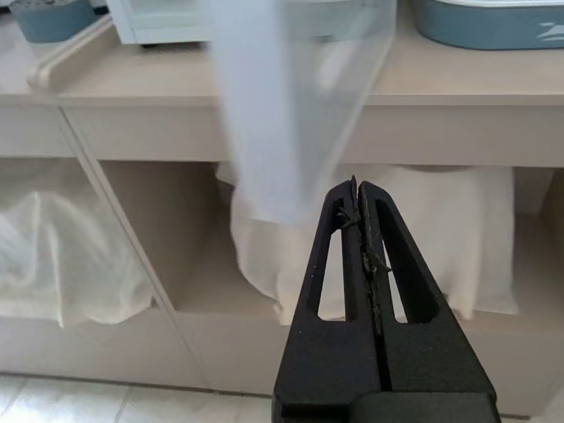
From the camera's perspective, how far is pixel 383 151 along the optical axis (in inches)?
20.50

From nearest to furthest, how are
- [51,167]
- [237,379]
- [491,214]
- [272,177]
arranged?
[272,177]
[491,214]
[51,167]
[237,379]

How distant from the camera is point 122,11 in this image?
1.948 feet

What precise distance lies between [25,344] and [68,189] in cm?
49.3

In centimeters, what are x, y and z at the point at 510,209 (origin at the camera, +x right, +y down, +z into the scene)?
(40.9, -0.4, 70.3)

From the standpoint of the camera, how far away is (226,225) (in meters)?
1.031

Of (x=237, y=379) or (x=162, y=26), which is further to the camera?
(x=237, y=379)

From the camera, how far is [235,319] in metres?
0.863

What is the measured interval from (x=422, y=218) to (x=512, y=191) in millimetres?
172

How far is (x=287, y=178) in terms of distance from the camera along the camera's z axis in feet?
0.868

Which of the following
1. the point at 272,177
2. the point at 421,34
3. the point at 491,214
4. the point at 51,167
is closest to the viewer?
the point at 272,177

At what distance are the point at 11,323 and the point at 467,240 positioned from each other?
1040 millimetres

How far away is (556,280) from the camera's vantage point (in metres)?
0.804

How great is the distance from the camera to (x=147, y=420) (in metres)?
1.109

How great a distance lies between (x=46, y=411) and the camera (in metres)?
1.183

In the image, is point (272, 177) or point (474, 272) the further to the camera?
point (474, 272)

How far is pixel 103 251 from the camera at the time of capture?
0.904 metres

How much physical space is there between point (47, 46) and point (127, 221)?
11.98 inches

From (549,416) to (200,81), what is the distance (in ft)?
3.746

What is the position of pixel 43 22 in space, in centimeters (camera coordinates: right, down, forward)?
(-37.5, -30.0, 69.3)

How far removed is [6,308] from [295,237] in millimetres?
681

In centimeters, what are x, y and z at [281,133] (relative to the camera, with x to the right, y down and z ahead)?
(0.0, -4.6, 24.4)

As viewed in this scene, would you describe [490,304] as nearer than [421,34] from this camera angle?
No
